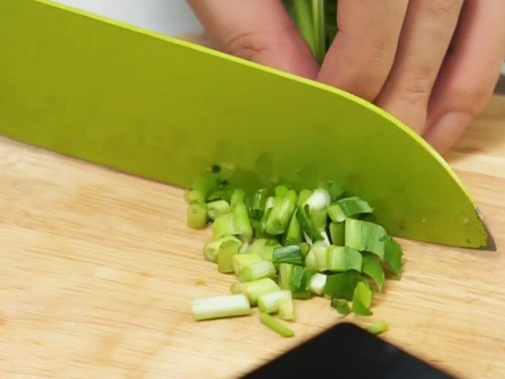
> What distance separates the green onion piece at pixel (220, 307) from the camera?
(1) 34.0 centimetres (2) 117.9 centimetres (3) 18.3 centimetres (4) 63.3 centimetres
1
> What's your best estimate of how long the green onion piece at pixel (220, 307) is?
1.6 centimetres.
